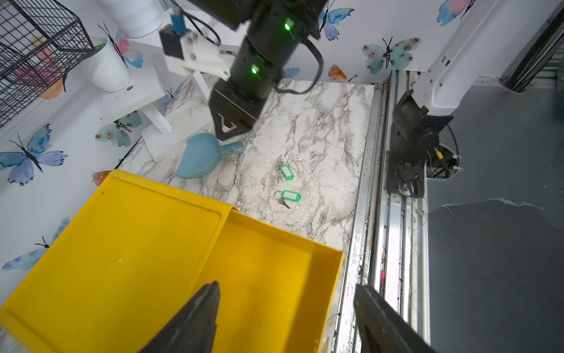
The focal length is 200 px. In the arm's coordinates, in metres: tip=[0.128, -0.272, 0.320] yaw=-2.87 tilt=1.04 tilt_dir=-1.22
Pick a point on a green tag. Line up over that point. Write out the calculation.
Green tag: pixel (288, 195)
Spot straight below the gripper: (310, 307)
Gap right in the picture ≈ -0.034 m
Gap up in the picture ≈ 0.212 m
Picture right, in the arm's axes = (cos(yaw), sin(yaw)) = (cos(-2.87), sin(-2.87)) = (-0.963, -0.268)
Picture up, in the arm's axes = (-sin(yaw), cos(yaw)) = (0.268, -0.963)
Move = gap right × picture right + gap up × picture up = -0.034 × (-0.963, -0.268) + 0.212 × (0.268, -0.963) = (0.090, -0.195) m
Goal = tip + move = (0.128, -0.272) + (0.090, -0.195) = (0.218, -0.467) m
Length of the move = √(0.090² + (-0.195)²) = 0.215 m
Lined up before moving (within 0.02 m)? 0.215 ≥ 0.02, so no
